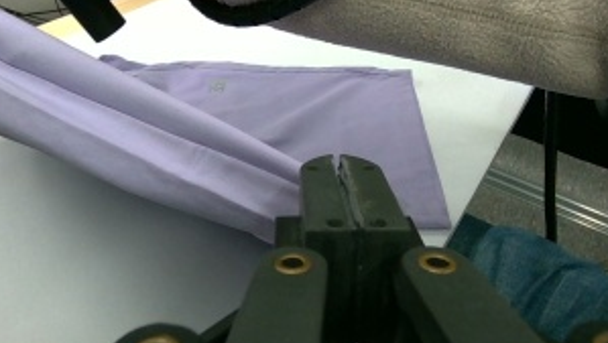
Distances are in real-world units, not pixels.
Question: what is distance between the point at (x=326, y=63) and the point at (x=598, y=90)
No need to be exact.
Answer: 357 mm

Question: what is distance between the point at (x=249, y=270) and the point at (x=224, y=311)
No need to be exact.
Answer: 34 mm

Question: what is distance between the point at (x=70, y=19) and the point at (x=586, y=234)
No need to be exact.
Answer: 1330 mm

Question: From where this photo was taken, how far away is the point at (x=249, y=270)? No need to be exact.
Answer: 308 mm

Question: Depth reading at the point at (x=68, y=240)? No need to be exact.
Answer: 318 mm

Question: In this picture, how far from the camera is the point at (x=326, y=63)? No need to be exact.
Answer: 522 mm

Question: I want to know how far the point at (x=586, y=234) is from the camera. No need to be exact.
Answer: 1224 mm

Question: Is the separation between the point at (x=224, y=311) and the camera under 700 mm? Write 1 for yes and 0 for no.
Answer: 1

